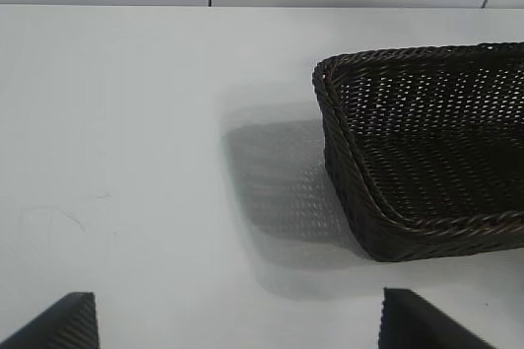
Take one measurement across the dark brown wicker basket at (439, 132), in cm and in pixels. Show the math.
True size ≈ 18.9 cm
Opposite edges: (431, 47), (444, 255)
Apparent size = √((444 - 431)² + (255 - 47)²) = 208 px
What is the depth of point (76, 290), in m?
0.395
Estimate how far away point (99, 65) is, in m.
0.579
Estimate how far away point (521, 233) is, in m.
0.369
